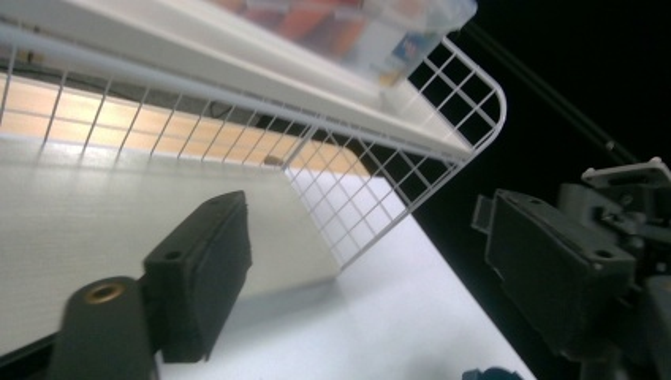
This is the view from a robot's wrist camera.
Where along the depth axis is the surface at x=250, y=206, counting from the camera?
Answer:
It's about 35.5 cm away.
Where along the depth axis is the surface at x=348, y=119, counting from the camera?
Answer:
It's about 15.8 cm away.
Where along the depth axis is the surface at x=361, y=300, counting from the camera?
Answer:
It's about 38.9 cm away.
